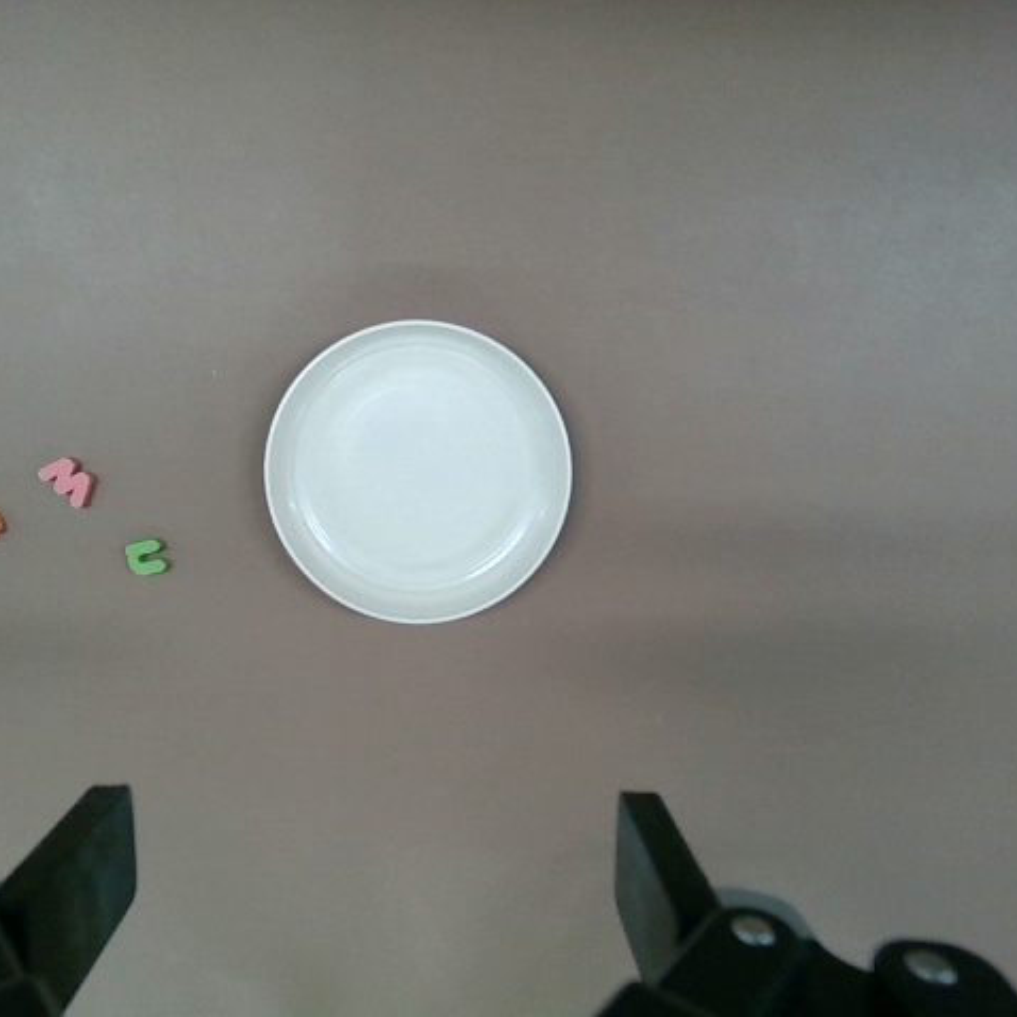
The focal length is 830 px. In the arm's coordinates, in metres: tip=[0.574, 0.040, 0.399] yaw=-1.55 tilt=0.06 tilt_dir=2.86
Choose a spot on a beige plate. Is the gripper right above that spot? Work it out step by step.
Beige plate: pixel (420, 473)
Going straight down, the gripper lands at: (425, 497)
Gap right in the picture ≈ -0.003 m
Gap up in the picture ≈ 0.017 m
Picture right, in the arm's axes = (cos(yaw), sin(yaw)) = (cos(-1.55), sin(-1.55)) = (0.021, -1.000)
Picture up, in the arm's axes = (-sin(yaw), cos(yaw)) = (1.000, 0.021)
Move = gap right · picture right + gap up · picture up = -0.003 · (0.021, -1.000) + 0.017 · (1.000, 0.021) = (0.017, 0.003) m
Target = tip + move = (0.574, 0.040) + (0.017, 0.003) = (0.591, 0.043) m
Distance to move = √(0.017² + 0.003²) = 0.017 m
Lined up (within 0.02 m)? 0.017 < 0.02, so yes
